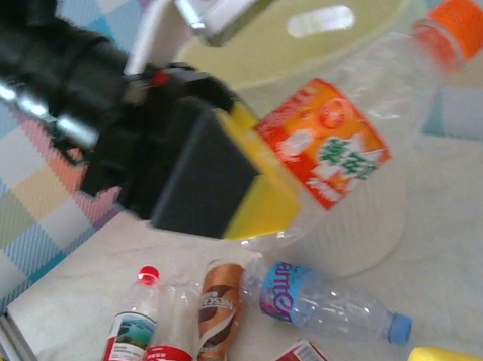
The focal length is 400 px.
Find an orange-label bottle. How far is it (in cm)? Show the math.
Pixel: (318, 133)
Opposite edges: (289, 100), (360, 182)
Size in the image = √((360 − 289)² + (182 − 100)²) = 108 px
Actual size ≈ 5.3 cm
Distance = focal length × actual size / size in the image = 400 × 5.3 / 108 = 19.6 cm
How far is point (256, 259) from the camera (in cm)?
52.8
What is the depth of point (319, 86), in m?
0.189
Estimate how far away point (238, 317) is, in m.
0.509
